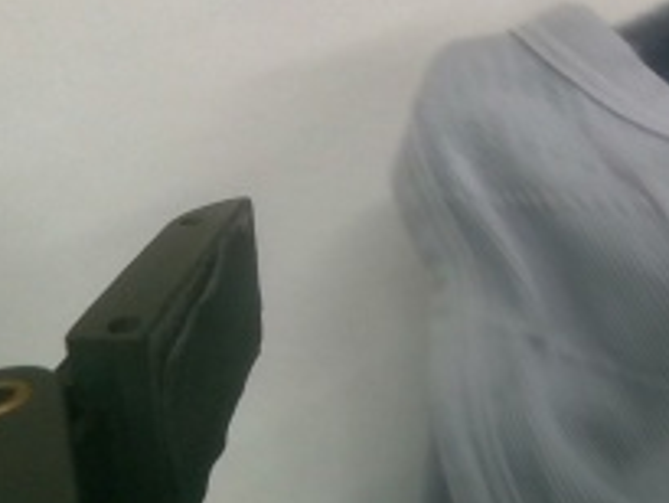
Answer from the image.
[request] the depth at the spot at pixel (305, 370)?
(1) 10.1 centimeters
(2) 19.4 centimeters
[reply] (2) 19.4 centimeters
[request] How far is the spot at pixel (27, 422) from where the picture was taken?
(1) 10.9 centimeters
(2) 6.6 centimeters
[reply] (2) 6.6 centimeters
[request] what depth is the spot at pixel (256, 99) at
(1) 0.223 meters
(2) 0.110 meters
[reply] (1) 0.223 meters
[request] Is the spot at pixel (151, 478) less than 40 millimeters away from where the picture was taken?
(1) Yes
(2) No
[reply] (2) No
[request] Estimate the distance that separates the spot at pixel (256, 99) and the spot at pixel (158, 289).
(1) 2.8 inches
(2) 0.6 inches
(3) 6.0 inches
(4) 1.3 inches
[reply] (3) 6.0 inches
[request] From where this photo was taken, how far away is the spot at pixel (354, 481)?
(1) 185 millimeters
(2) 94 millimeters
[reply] (1) 185 millimeters
